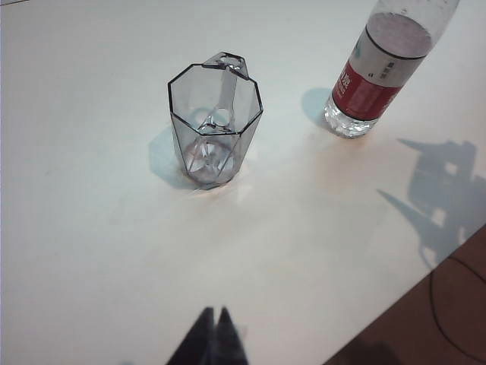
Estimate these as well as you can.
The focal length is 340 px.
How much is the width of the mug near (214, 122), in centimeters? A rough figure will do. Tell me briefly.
The mug near (214, 122) has a width of 8 cm.
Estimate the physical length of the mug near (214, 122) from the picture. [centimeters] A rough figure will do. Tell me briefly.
In real life, the mug near (214, 122) is about 12 cm long.
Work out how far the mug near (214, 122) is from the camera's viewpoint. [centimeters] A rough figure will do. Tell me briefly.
From the viewpoint of this photo, the mug near (214, 122) is 38 cm away.
